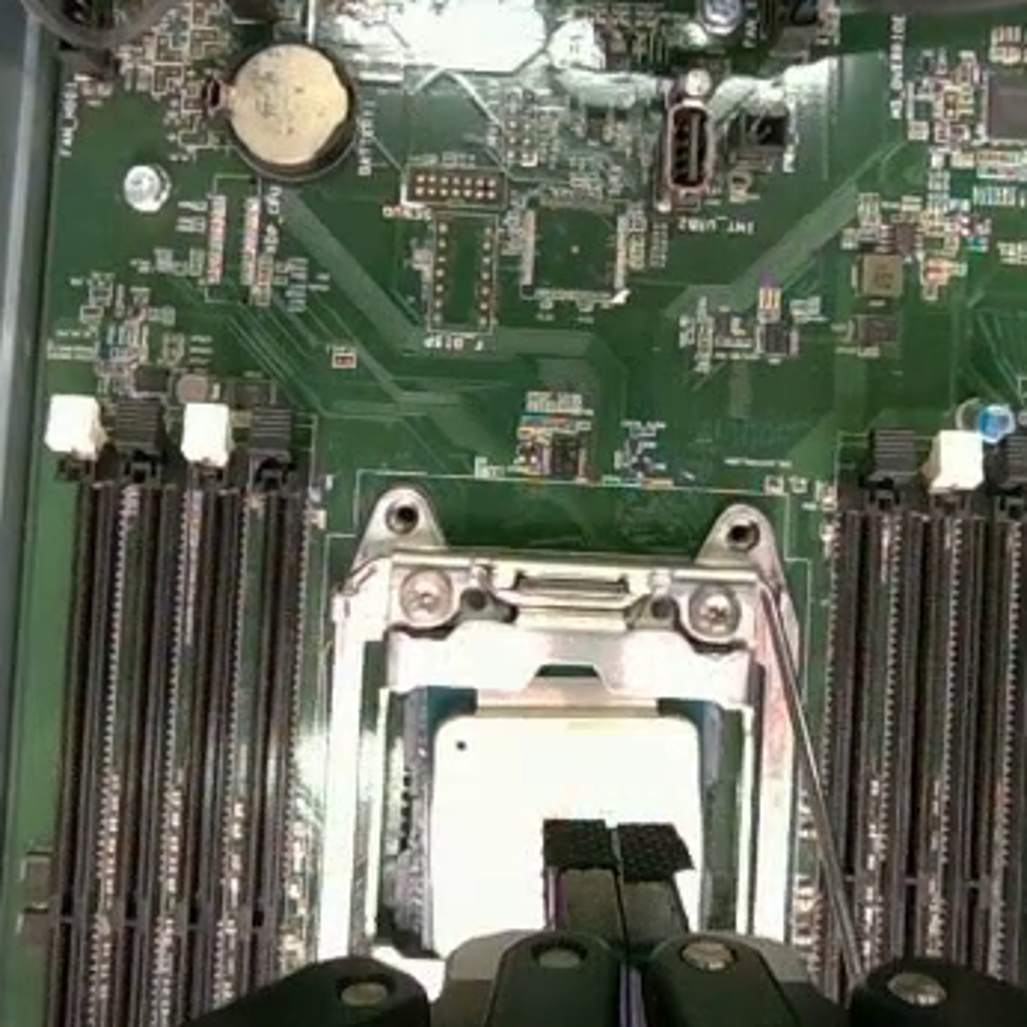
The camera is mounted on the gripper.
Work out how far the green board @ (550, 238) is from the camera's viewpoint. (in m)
About 0.197 m from the camera.

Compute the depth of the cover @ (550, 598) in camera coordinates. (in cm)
Close to 18.8 cm.

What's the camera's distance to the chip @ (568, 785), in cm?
The depth is 18.4 cm.

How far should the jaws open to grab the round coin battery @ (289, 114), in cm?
Best guess: 2.2 cm.

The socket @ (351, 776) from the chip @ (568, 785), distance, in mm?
The distance is about 36 mm.

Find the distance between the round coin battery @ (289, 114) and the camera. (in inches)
Looks like 7.5 in.

